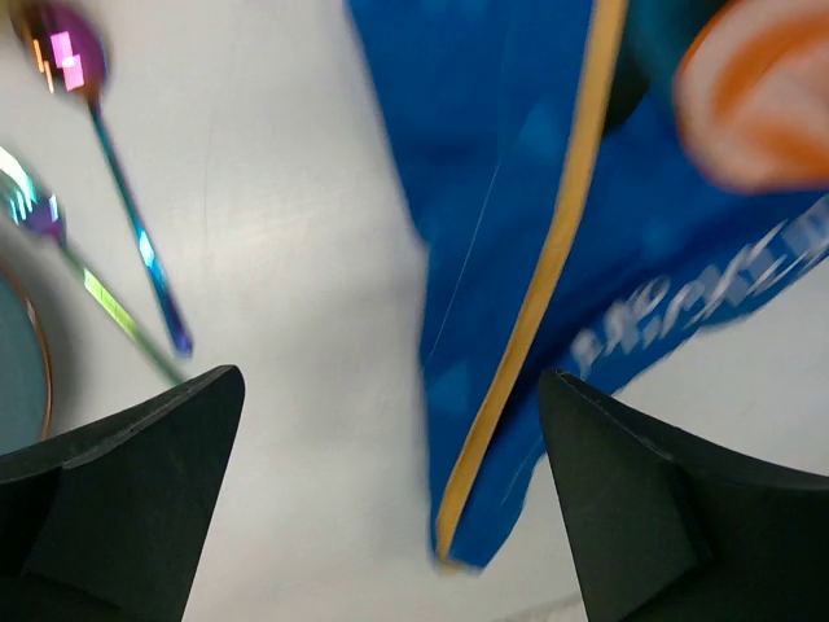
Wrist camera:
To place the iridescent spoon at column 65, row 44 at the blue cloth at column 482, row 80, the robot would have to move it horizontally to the right in the image.
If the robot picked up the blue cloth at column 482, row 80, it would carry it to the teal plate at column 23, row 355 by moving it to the left in the frame.
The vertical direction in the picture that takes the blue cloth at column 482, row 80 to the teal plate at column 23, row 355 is down.
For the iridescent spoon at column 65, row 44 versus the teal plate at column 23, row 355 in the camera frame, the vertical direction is up.
